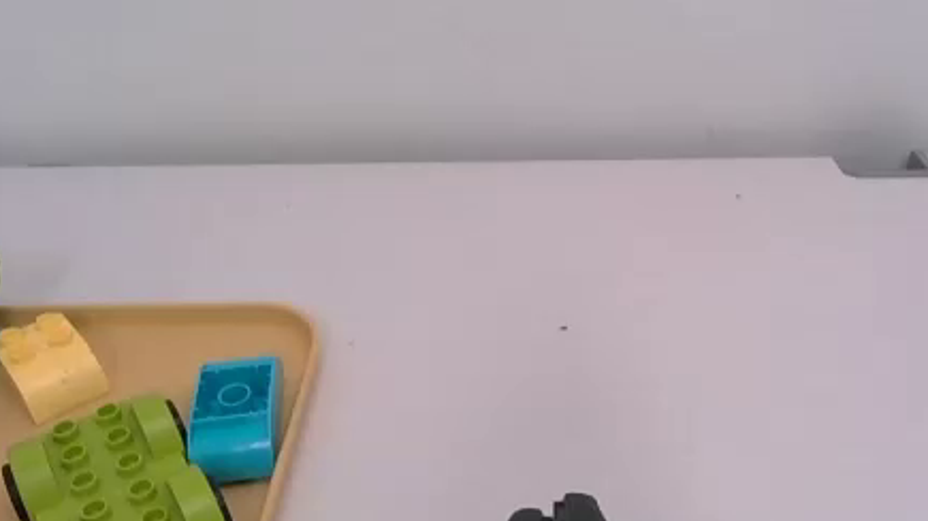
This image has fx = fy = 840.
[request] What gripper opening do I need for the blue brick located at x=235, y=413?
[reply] Approximately 3.5 cm
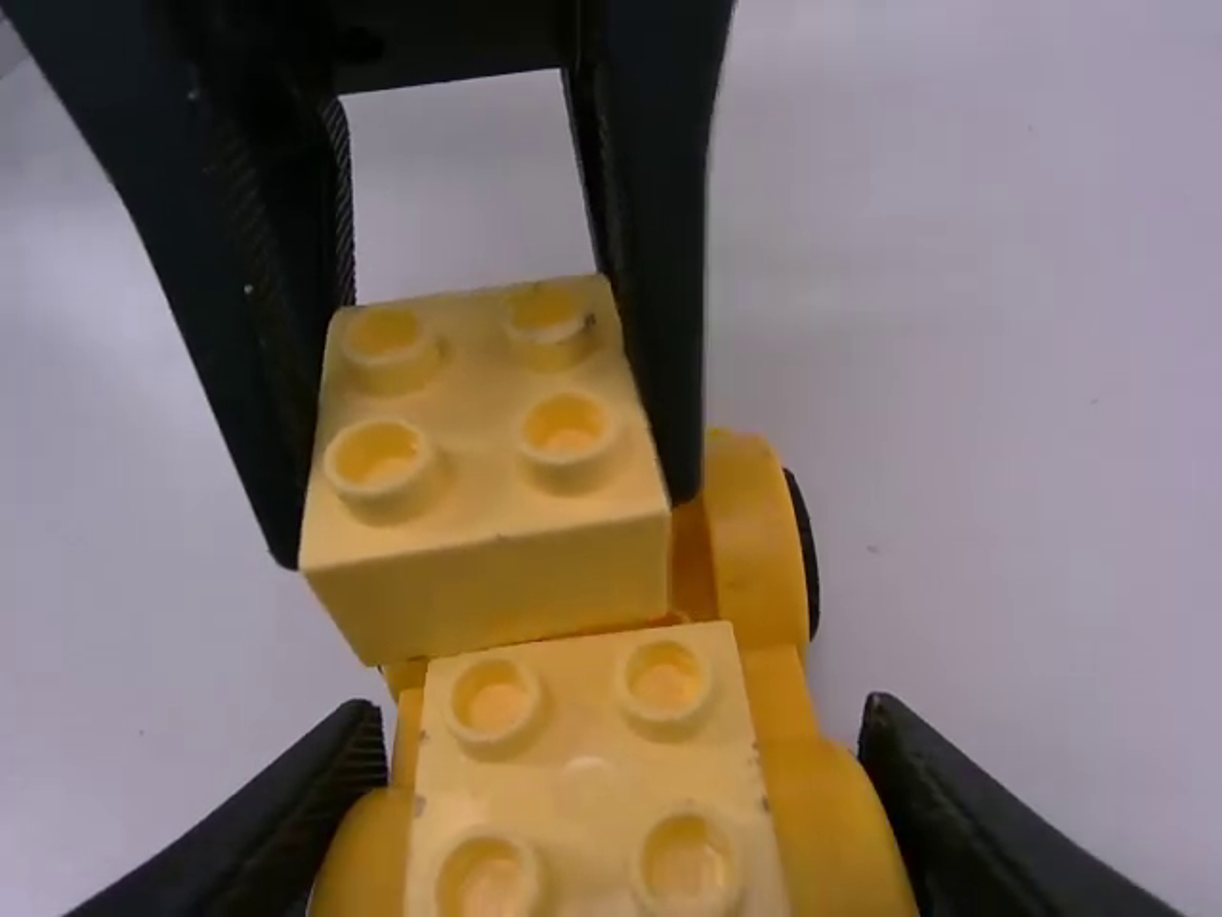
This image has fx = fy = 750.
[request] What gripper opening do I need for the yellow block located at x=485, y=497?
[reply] Approximately 3.2 cm
